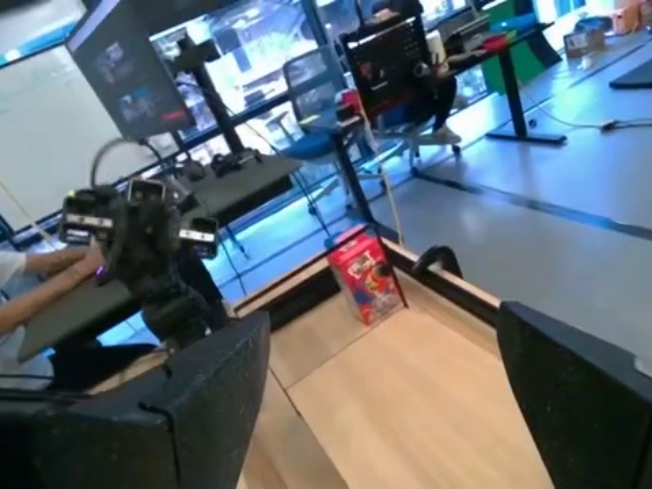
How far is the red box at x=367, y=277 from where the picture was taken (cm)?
67.4 cm.
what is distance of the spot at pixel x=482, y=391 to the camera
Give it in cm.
44.2 cm.
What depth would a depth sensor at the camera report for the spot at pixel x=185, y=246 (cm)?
58.7 cm.
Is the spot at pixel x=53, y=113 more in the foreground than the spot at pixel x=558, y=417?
No.
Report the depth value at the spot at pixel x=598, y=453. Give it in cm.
6.8 cm.
